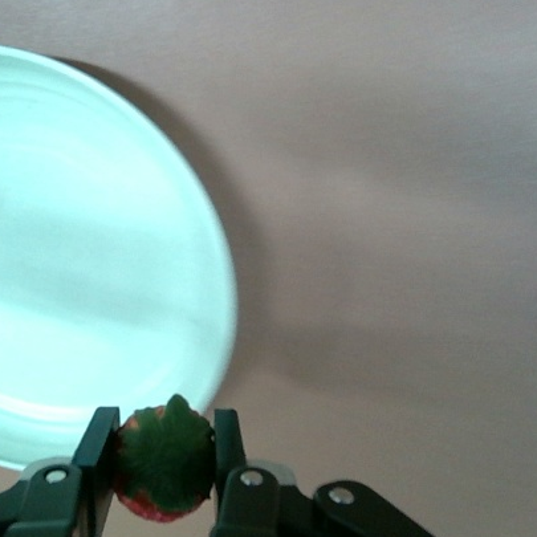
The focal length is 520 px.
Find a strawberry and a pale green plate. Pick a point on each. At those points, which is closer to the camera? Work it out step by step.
Strawberry: at (165, 460), depth ≈ 13.4 cm
Pale green plate: at (35, 298), depth ≈ 24.4 cm
Depths: 13.4 < 24.4
Closer to the camera: strawberry
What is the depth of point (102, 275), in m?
0.232
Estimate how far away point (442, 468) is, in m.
0.246
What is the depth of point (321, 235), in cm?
21.4
